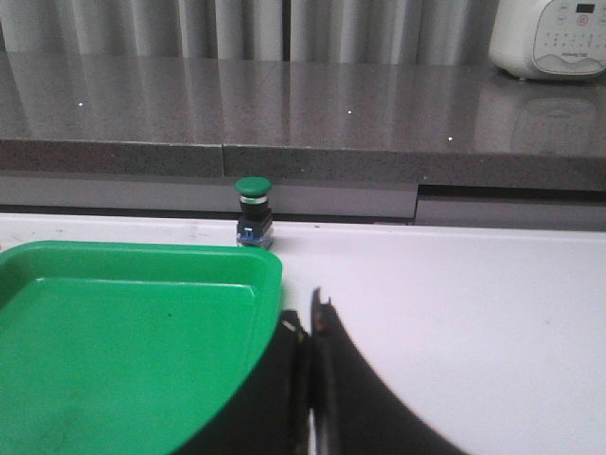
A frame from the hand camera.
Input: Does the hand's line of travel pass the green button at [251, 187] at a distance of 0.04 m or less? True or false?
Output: False
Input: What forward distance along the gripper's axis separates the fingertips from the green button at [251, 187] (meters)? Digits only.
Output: 0.349
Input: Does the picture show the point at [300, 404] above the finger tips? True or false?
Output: False
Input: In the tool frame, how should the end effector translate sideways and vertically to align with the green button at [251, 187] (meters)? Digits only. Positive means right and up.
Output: (-0.055, -0.065)
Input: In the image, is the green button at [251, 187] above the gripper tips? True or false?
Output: True
